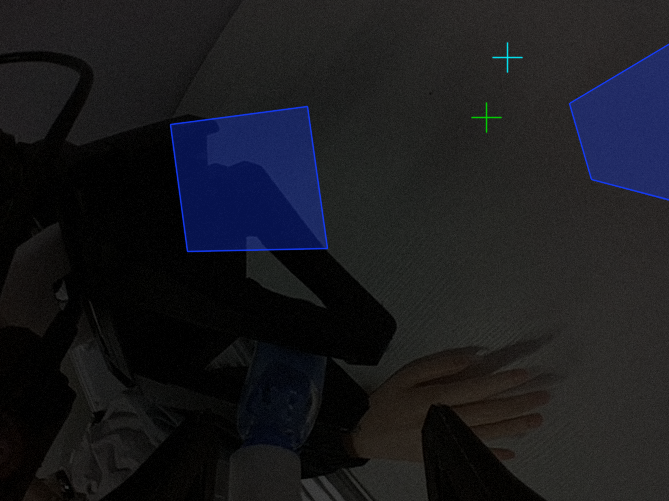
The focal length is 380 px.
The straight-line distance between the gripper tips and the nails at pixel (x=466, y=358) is 9.1 inches.
